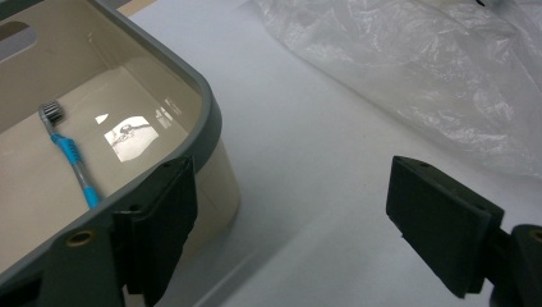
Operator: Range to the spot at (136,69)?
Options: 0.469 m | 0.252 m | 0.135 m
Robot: 0.252 m
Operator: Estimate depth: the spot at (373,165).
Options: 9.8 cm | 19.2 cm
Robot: 19.2 cm
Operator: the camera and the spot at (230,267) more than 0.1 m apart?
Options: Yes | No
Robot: Yes
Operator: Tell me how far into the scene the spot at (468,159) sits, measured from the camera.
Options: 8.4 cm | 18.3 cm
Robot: 18.3 cm
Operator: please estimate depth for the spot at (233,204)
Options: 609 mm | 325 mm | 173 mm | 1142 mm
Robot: 173 mm
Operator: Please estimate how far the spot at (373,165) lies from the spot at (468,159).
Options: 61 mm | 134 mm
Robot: 61 mm
